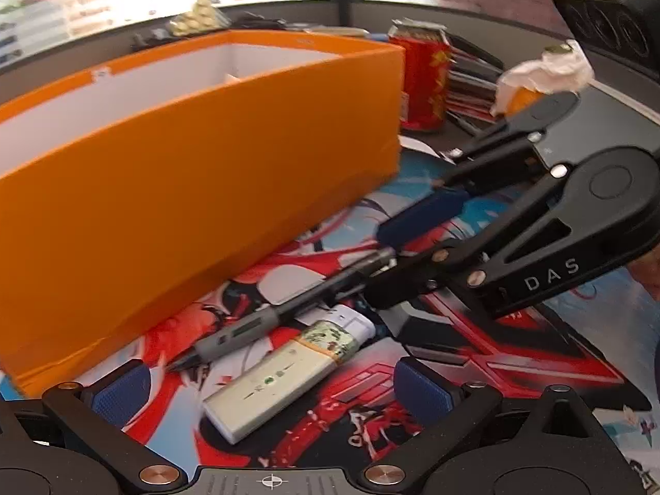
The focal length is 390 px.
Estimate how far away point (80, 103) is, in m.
0.267
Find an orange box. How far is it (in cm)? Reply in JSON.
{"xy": [102, 200], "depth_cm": 13.3}
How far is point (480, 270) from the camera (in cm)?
12.2
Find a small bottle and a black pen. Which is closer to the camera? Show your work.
Small bottle: at (291, 369), depth: about 15.3 cm
Black pen: at (345, 281), depth: about 19.1 cm
Compare the depths: 15.3 < 19.1
Closer to the camera: small bottle
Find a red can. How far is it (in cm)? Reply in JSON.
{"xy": [426, 44], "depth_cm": 29.5}
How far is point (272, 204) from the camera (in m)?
0.197
